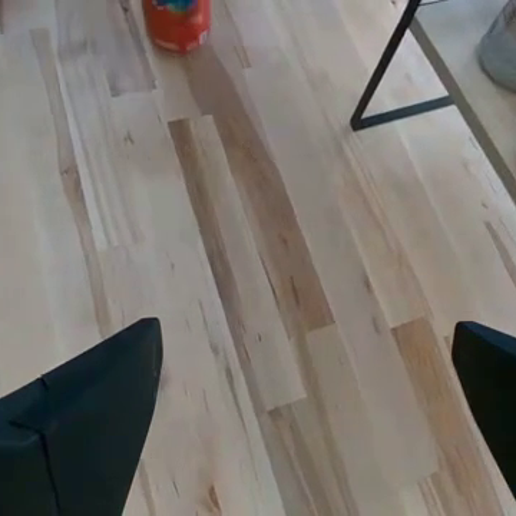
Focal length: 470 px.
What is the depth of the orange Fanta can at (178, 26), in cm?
47.0
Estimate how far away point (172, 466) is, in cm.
34.4
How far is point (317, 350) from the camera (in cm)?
39.0
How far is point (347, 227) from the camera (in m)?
0.43
